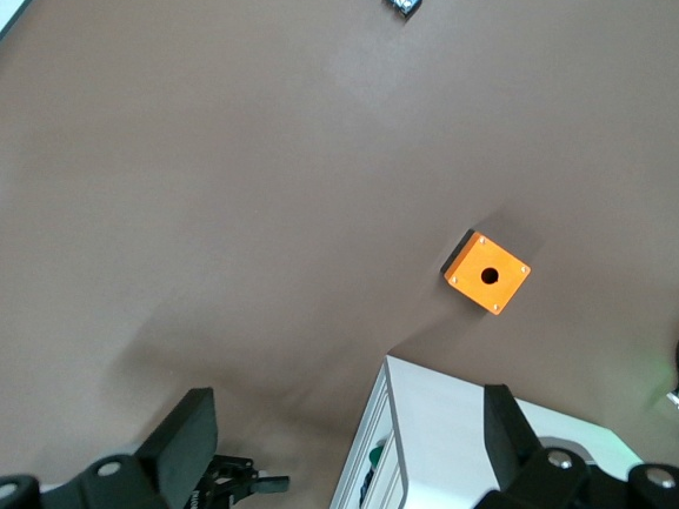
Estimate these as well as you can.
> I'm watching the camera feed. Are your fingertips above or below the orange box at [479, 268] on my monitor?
In the camera image, the fingertips are below the orange box at [479, 268].
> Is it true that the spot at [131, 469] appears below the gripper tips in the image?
Yes.
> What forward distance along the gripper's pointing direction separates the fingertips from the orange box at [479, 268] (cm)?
The orange box at [479, 268]: 38.8 centimeters.
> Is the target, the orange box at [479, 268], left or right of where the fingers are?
Right.
